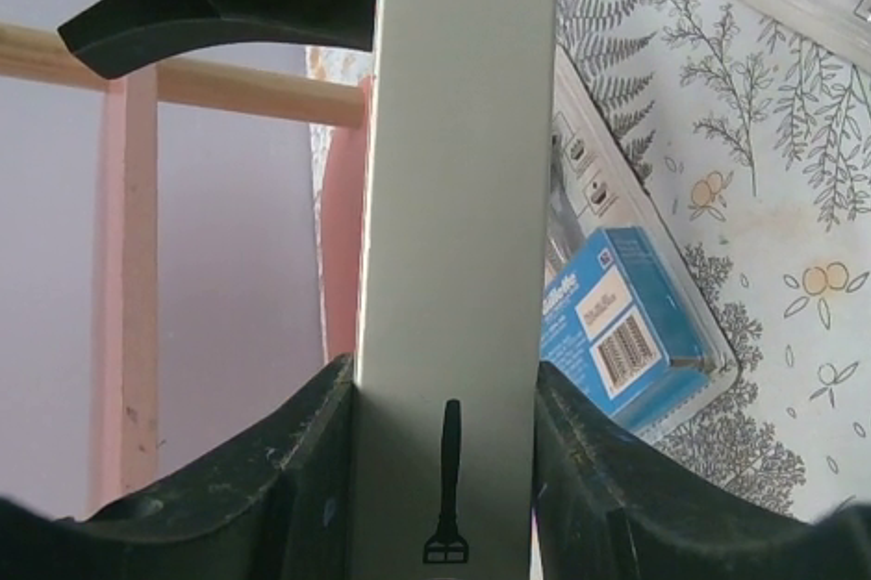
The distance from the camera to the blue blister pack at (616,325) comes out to 0.298m.
